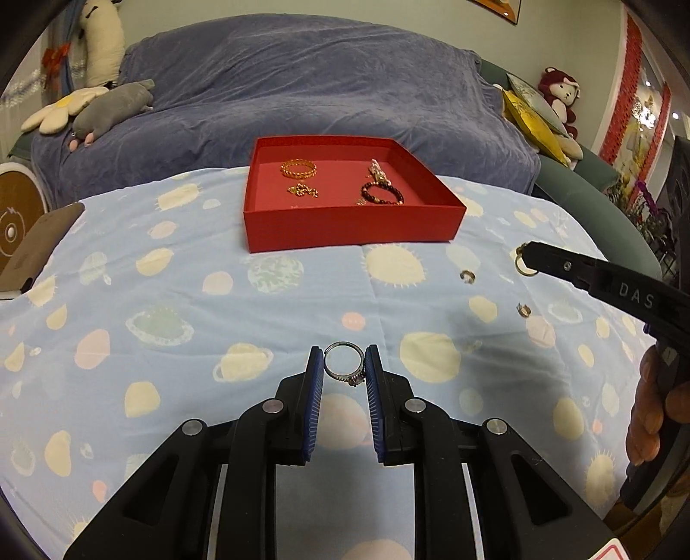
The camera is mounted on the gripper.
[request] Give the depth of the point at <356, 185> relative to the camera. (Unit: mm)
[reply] roughly 380 mm
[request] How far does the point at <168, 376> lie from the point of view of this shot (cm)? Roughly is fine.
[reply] roughly 16 cm
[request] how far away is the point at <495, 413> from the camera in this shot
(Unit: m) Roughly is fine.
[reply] roughly 0.17 m
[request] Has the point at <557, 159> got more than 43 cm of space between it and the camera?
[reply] yes
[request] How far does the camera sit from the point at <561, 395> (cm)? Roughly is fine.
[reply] roughly 18 cm
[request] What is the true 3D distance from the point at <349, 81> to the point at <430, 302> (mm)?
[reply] roughly 1149 mm
